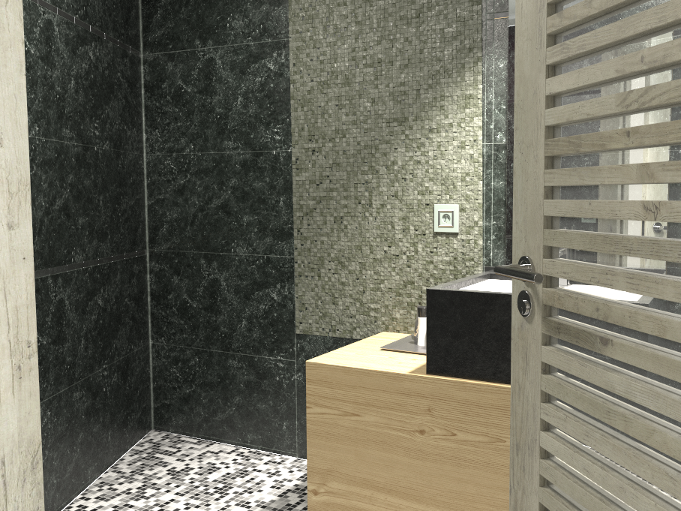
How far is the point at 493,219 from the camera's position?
9.46 ft

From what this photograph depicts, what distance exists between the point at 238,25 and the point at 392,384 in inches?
84.1

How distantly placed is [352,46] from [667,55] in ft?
7.68

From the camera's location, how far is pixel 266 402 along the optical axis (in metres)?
3.67

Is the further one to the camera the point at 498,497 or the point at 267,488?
the point at 267,488

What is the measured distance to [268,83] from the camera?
3493 millimetres

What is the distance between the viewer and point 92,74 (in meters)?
3.39

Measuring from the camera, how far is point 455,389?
2.35 m

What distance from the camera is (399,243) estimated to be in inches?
124

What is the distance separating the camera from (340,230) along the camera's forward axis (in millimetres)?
3324

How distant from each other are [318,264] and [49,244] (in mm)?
1181

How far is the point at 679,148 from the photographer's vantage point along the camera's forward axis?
1017 mm

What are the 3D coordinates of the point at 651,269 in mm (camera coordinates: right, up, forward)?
(548, -25, 1093)

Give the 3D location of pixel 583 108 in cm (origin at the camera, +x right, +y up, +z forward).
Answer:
(48, 29, 124)

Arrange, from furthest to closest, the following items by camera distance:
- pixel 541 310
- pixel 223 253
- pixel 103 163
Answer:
pixel 223 253 > pixel 103 163 > pixel 541 310

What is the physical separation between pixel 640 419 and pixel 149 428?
349 centimetres

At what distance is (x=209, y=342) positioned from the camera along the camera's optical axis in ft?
12.6

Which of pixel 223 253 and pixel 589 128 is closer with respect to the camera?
pixel 589 128

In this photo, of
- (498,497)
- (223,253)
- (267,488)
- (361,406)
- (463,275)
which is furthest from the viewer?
(223,253)

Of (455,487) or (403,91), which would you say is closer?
(455,487)

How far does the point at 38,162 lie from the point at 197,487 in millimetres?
1634

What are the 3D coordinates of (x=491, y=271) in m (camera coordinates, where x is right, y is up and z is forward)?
(0.68, -0.07, 2.91)

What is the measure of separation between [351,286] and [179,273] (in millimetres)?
1142
